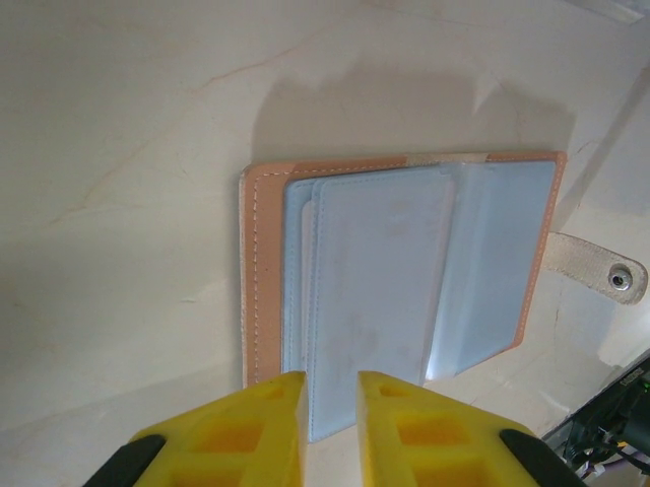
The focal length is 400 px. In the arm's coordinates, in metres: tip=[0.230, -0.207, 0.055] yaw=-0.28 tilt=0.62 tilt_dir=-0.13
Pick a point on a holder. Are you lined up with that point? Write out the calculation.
Holder: pixel (386, 274)
Spot straight below the gripper: (266, 326)
Error right in the image ~ 0.044 m
Error up in the image ~ 0.006 m
Image right, in the arm's axes = (cos(yaw), sin(yaw)) = (cos(-0.28), sin(-0.28)) = (0.961, -0.276)
Image up, in the arm's axes = (-sin(yaw), cos(yaw)) = (0.276, 0.961)
Move = error right * image right + error up * image up = 0.044 * (0.961, -0.276) + 0.006 * (0.276, 0.961) = (0.044, -0.006) m
Target = tip + move = (0.230, -0.207) + (0.044, -0.006) = (0.274, -0.213) m
Length of the move = sqrt(0.044**2 + (-0.006)**2) = 0.044 m
Lined up (within 0.02 m)? 0.044 >= 0.02, so no
